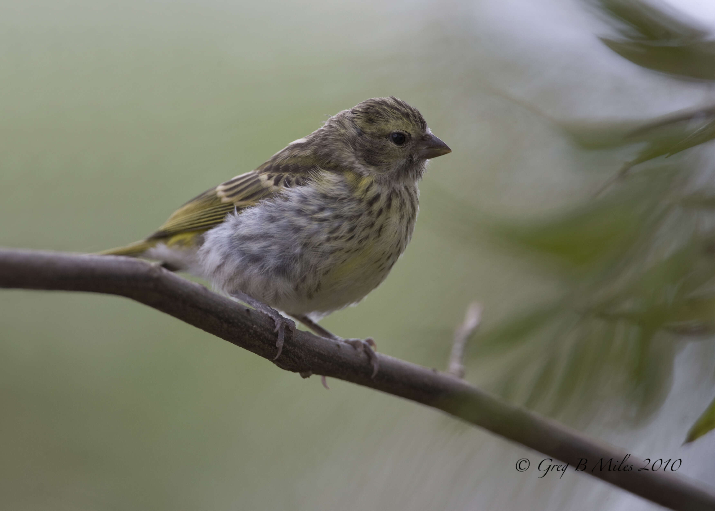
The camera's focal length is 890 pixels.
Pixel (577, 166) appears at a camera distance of 5.7in.
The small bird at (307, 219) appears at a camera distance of 9.4in.
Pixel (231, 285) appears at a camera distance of 9.7in.
